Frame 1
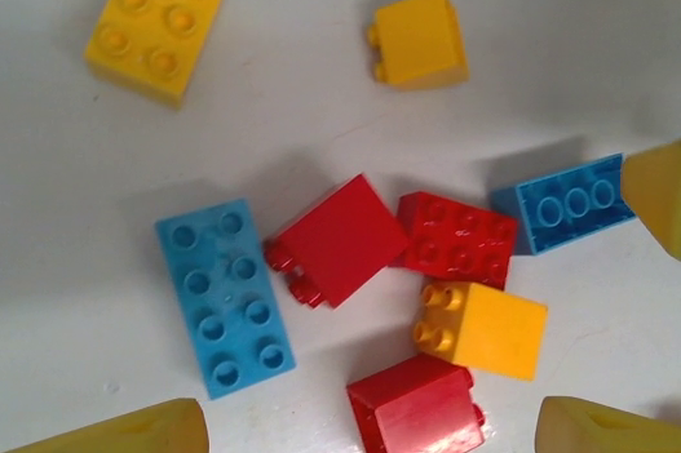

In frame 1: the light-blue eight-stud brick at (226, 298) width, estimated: 3.1 cm
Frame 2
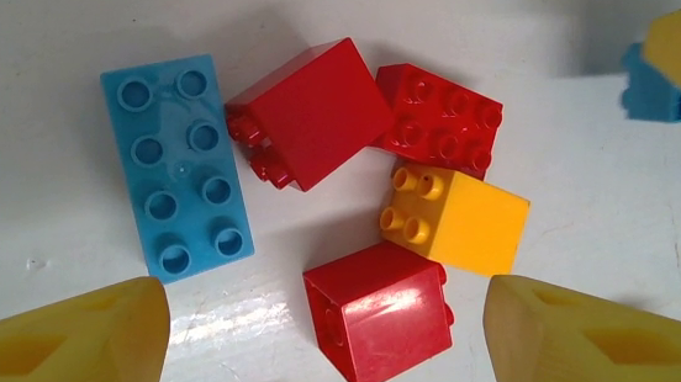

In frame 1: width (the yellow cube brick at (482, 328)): 3.1 cm
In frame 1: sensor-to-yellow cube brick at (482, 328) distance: 19.4 cm
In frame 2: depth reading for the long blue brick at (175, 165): 14.0 cm
